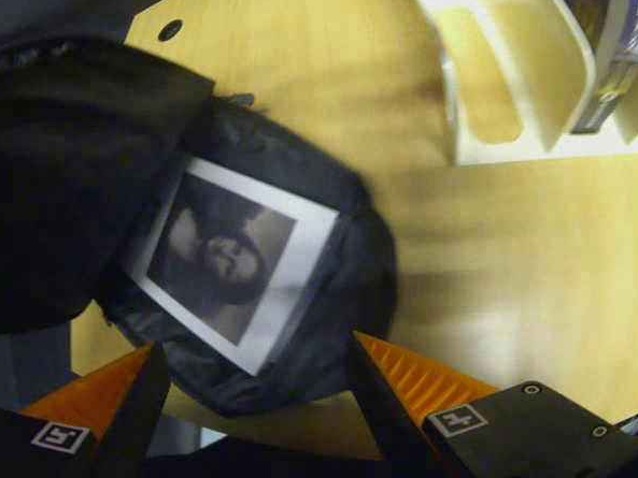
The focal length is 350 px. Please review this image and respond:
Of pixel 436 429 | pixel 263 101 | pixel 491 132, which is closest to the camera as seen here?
pixel 436 429

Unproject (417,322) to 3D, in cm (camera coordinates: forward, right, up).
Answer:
(27.2, 8.5, -7.9)

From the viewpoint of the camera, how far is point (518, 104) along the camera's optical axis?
0.818ft

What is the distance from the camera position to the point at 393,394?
106mm

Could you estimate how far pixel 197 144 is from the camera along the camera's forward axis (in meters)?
0.315

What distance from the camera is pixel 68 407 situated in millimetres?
77

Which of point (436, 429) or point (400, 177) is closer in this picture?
point (436, 429)

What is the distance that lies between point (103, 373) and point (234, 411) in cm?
22.6

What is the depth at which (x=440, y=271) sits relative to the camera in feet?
0.888

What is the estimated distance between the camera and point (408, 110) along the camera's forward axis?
29.4 centimetres

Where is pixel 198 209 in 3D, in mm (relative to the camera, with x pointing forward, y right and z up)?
(311, -114, 31)

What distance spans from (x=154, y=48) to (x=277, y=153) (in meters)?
0.383

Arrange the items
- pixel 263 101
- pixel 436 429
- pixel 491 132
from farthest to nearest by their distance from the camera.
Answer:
pixel 263 101, pixel 491 132, pixel 436 429

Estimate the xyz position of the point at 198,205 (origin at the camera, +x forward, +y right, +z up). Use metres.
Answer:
(0.312, -0.114, 0.035)

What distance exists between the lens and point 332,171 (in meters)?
0.292

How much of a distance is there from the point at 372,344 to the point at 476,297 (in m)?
0.151

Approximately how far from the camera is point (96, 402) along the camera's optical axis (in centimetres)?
8.5

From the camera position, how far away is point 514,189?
0.829 feet

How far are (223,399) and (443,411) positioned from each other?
27.3 centimetres

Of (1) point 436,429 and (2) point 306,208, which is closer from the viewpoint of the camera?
(1) point 436,429

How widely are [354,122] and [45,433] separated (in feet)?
1.101

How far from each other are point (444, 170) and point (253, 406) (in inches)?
11.47
